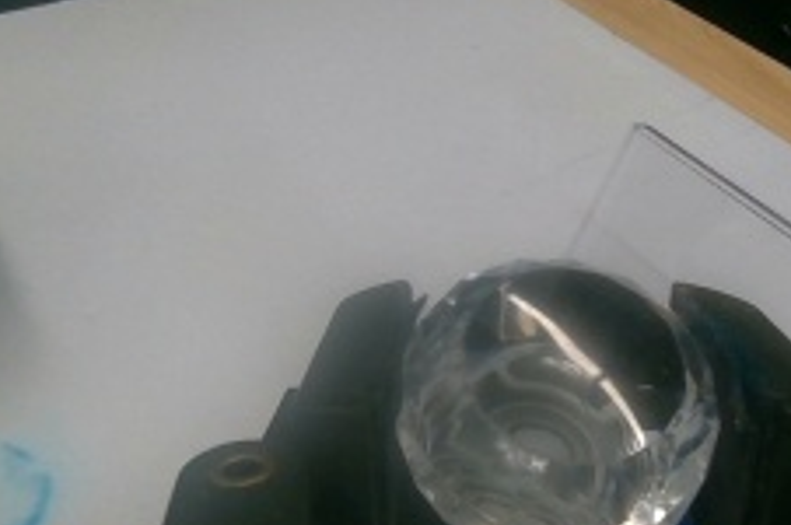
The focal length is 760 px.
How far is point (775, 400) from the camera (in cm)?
7.4
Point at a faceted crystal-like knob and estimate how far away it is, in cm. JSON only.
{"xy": [558, 421], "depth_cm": 8.0}
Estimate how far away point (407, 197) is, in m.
0.346
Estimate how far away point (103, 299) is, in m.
0.293
